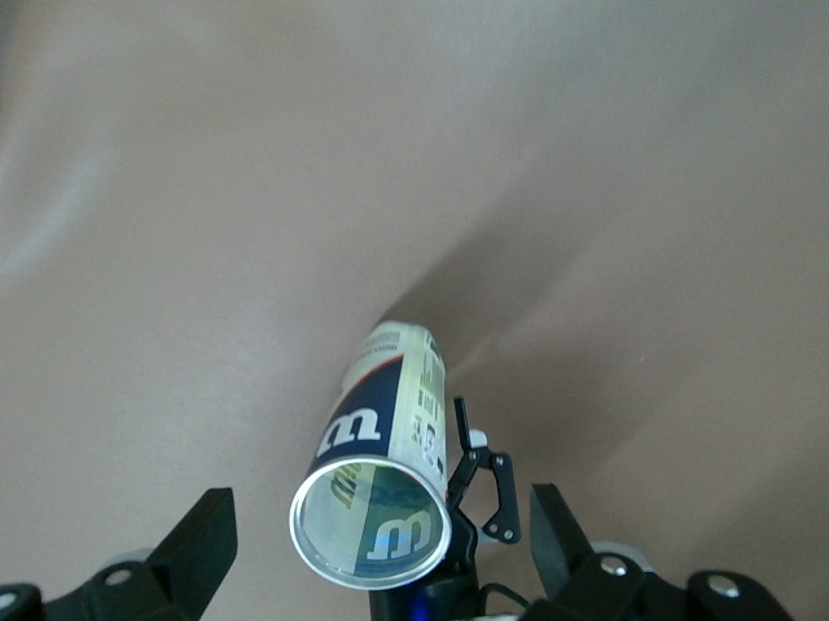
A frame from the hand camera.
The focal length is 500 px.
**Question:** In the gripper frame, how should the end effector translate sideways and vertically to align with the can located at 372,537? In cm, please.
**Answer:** 1.1 left and 6.0 down

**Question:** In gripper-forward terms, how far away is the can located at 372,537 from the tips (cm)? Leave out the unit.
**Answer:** 7.6

